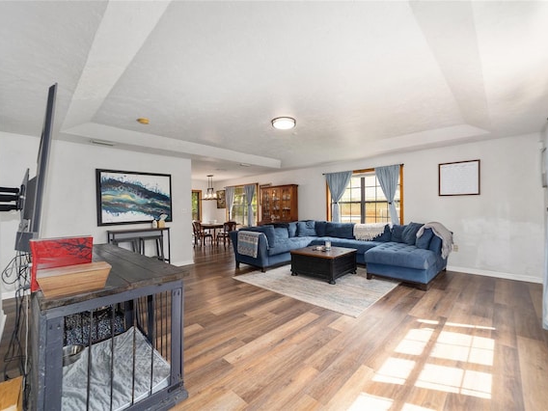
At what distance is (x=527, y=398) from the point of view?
1557 mm

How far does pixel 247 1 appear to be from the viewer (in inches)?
59.1

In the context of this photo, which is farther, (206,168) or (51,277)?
(206,168)

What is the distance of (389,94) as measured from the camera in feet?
9.17

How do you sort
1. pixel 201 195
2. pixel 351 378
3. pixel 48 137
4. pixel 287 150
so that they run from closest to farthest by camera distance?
pixel 48 137, pixel 351 378, pixel 287 150, pixel 201 195

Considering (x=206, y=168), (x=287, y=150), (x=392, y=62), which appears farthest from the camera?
(x=206, y=168)

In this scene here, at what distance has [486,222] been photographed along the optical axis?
14.0 feet

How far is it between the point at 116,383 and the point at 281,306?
1955mm

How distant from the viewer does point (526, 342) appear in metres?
2.18

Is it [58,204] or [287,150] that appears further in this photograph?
[287,150]

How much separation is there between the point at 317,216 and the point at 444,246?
10.6 feet

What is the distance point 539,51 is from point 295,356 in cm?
302

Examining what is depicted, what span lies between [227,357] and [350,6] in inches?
106

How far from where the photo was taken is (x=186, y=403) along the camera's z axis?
5.37 ft

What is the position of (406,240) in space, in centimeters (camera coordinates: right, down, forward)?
(251, 67, 466)

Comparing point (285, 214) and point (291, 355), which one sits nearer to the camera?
point (291, 355)

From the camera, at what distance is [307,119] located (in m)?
3.59

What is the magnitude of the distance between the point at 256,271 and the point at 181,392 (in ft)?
10.9

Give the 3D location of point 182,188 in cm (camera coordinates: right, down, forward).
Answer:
(-197, -36, 555)

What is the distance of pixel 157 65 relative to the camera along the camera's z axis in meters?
2.21

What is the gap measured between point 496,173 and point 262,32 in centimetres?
462

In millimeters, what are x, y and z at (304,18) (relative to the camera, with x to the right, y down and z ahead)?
(202, -1216, 1638)

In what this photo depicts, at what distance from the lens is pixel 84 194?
4345mm
